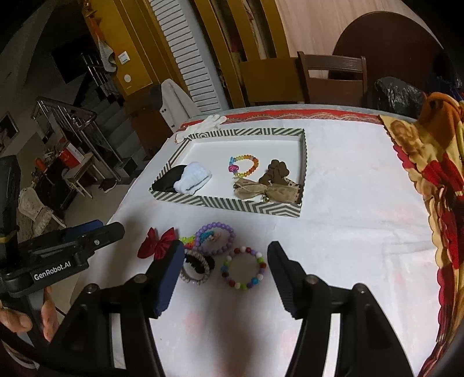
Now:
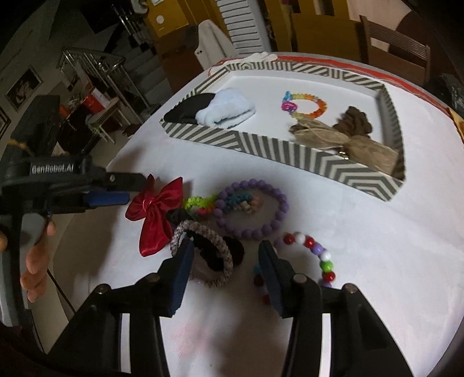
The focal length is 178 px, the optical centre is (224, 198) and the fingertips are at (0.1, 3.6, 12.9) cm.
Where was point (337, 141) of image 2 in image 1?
[259, 190]
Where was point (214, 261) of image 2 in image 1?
[199, 269]
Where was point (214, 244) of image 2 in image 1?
[197, 258]
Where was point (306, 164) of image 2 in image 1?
[242, 208]
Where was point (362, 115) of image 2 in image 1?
[281, 164]
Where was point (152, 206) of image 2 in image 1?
[158, 246]
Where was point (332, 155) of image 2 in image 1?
[254, 201]
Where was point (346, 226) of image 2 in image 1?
[270, 237]
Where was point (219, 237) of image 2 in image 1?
[199, 253]
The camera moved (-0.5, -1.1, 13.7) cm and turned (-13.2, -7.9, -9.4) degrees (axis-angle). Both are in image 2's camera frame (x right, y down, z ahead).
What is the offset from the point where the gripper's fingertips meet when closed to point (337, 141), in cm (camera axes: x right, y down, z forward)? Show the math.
Same point in image 1: (259, 190)
Lens distortion: too large to triangulate
Estimated depth: about 14.7 cm
Right of the camera: about 11.5 cm
Down from the camera: about -5.8 cm
From the fingertips = (right, down, depth) - fingertips = (11.5, -5.8, 14.7) - (0.1, 3.6, 12.9) = (11.4, -9.4, 1.8) cm
Would the fingertips close on that exact spot? no
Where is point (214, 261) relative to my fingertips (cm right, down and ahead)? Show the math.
Same point in image 1: (199, 269)
Lens distortion: small
Without the rotation = (199, 269) rotated by (13.2, 7.9, 9.4) degrees = (217, 222)
Parallax in y = 222 - 261 = -39 px
Pixels from centre = 222 - 198 = 24 px
Depth = (focal length * move down - pixels from centre * move ahead) / parallax = (178 * (-1.1) - 24 * 13.7) / (-39) = (-195.8 - 328.8) / (-39) = -524.6 / (-39) = 13.5 cm
Right of the camera: about -0.8 cm
Down from the camera: about 5.0 cm
From the fingertips = (right, down, depth) - fingertips = (-0.8, 5.0, 13.5) - (0.1, 3.6, 12.9) = (-0.9, 1.4, 0.6) cm
Would the fingertips close on that exact spot? maybe
